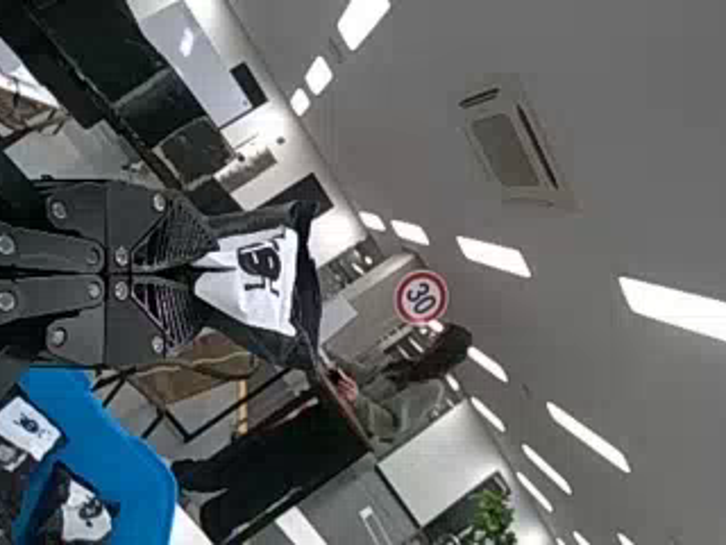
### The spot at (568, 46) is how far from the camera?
about 2.314 m

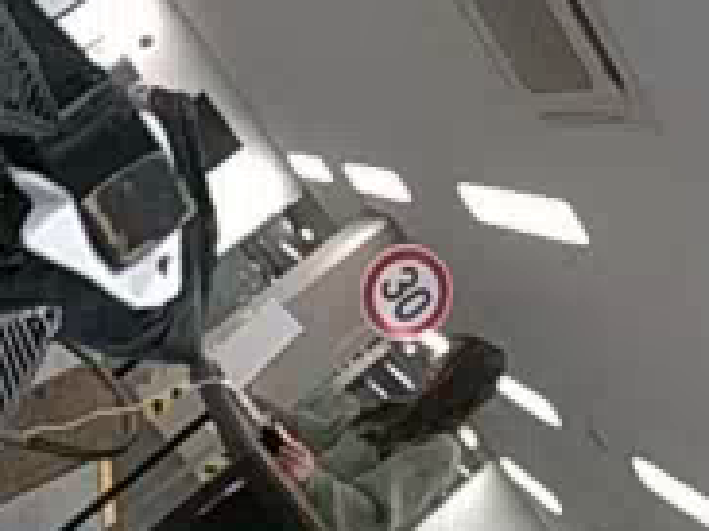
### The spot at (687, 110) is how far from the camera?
about 2.864 m

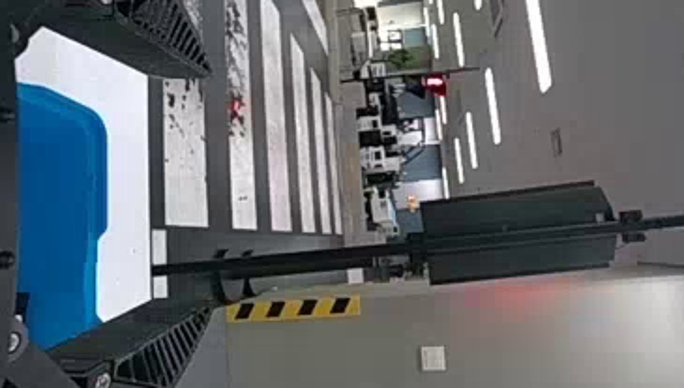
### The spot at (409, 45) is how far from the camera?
about 7.783 m

